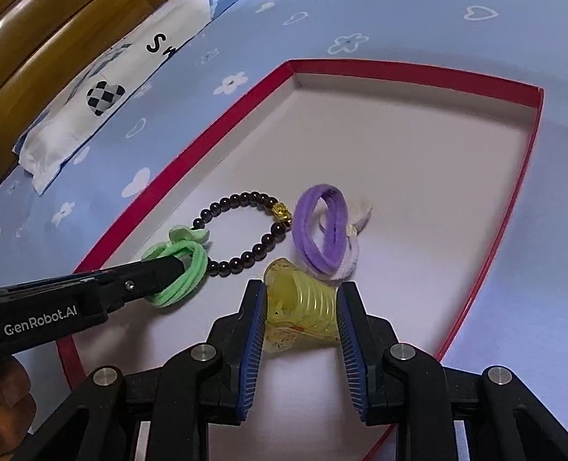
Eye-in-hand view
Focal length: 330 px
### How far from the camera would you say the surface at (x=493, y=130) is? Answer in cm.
15.9cm

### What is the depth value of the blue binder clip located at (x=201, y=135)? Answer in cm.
I can't find the blue binder clip in this picture.

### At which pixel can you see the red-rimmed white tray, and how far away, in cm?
(x=397, y=71), 19.9cm

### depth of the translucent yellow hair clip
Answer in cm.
11.7cm

